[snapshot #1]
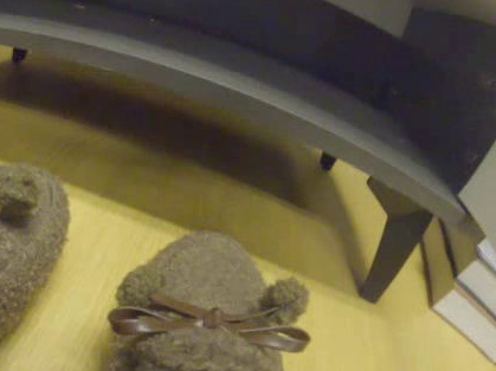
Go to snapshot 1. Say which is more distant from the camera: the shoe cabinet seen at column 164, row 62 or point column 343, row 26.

Point column 343, row 26.

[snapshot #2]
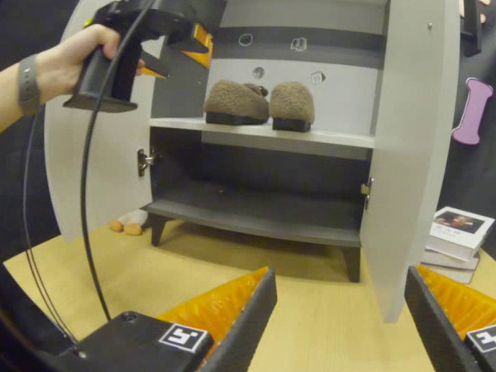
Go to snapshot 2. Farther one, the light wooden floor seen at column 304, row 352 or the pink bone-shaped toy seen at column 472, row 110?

The pink bone-shaped toy.

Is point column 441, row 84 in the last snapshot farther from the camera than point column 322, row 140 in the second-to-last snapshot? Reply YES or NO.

NO.

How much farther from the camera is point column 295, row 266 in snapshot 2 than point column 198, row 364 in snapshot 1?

43.9 cm.

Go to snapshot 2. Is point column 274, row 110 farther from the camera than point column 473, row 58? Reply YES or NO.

NO.

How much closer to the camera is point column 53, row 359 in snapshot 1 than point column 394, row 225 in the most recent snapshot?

9.6 cm.

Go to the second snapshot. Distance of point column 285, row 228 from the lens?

Around 49.3 cm.

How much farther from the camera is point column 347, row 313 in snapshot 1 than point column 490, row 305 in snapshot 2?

24.6 cm.

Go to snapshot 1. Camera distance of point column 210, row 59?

Around 28.5 cm.

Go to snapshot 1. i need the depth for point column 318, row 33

Around 46.1 cm.

